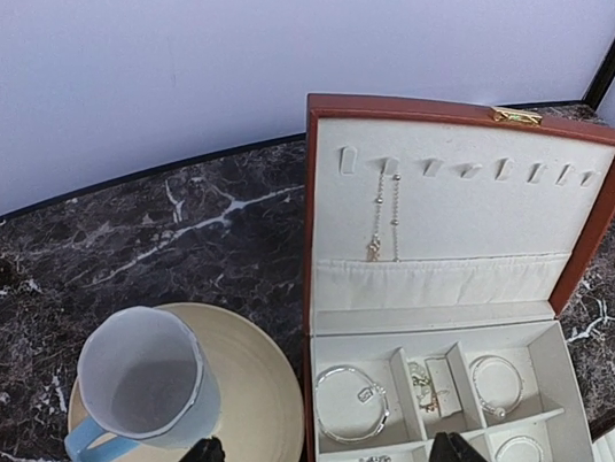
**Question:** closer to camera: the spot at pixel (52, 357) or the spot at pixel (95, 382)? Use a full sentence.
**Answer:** Out of the spot at pixel (52, 357) and the spot at pixel (95, 382), closest to the camera is the spot at pixel (95, 382).

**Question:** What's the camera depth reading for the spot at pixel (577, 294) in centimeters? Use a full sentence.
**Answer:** By my estimate, the spot at pixel (577, 294) is 38.1 cm from the camera.

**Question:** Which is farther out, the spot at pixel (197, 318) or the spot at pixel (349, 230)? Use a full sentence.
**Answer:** Of the spot at pixel (197, 318) and the spot at pixel (349, 230), the one farther from the camera is the spot at pixel (197, 318).

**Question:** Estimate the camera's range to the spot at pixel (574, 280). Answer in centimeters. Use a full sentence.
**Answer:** By my estimate, the spot at pixel (574, 280) is 27.8 cm from the camera.

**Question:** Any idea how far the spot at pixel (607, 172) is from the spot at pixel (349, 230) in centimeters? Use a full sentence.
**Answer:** Measured point to point, the spot at pixel (607, 172) and the spot at pixel (349, 230) are 20.2 cm apart.

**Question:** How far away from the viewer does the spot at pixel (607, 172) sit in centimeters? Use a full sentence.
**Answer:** Seen from the camera, the spot at pixel (607, 172) lies at a depth of 23.2 cm.

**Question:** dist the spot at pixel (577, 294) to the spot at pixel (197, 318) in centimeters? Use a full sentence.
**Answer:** distance from the spot at pixel (577, 294) to the spot at pixel (197, 318) is roughly 41.5 cm

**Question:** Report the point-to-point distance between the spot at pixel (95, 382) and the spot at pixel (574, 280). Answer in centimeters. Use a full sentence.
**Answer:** The spot at pixel (574, 280) lies at a distance from the spot at pixel (95, 382) of about 37.1 cm.

